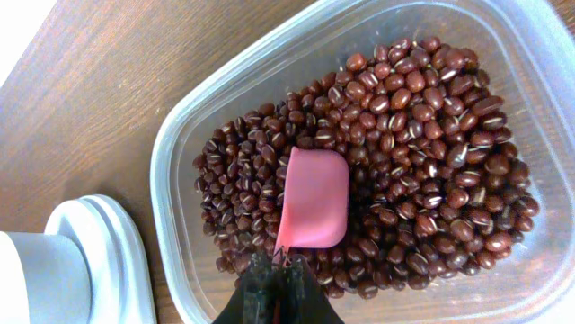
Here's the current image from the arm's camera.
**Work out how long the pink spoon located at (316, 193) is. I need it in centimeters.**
3.8 cm, roughly.

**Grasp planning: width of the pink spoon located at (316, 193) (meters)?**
About 0.024 m.

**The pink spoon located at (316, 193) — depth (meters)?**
Maybe 0.112 m.

